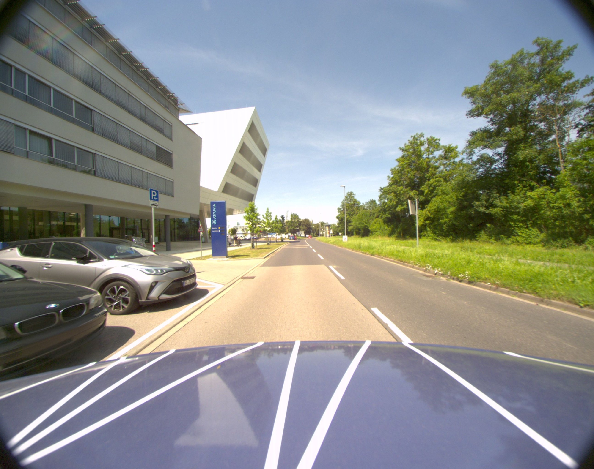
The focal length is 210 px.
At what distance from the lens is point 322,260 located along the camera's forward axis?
1288 cm

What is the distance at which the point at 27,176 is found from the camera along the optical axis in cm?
1199

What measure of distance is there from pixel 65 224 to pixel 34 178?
1959 centimetres

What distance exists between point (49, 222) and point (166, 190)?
2331 centimetres

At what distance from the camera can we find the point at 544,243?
14.8m

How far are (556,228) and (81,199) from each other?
112 ft

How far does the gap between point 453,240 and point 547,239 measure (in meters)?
9.92

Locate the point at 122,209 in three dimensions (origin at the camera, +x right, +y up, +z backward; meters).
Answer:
(-15.61, 2.42, -18.50)

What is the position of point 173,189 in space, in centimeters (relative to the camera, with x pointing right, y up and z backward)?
(-1462, 558, -2438)

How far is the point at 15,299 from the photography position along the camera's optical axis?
2.61m

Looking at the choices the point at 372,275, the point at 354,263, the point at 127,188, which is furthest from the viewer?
the point at 127,188

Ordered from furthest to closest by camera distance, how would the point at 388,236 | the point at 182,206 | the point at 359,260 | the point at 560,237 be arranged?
the point at 388,236, the point at 182,206, the point at 560,237, the point at 359,260

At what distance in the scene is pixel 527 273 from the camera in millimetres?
5659

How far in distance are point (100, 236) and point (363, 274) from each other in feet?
125

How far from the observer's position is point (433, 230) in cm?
2895

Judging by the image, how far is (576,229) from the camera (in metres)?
14.0

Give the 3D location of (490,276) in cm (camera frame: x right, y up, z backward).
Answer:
(566, -116, -614)

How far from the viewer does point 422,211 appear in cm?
2994

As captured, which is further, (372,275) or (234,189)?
(234,189)

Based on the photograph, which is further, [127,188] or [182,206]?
[182,206]

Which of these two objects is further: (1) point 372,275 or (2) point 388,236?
(2) point 388,236

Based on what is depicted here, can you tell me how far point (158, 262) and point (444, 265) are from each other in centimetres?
950

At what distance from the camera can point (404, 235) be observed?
124 ft
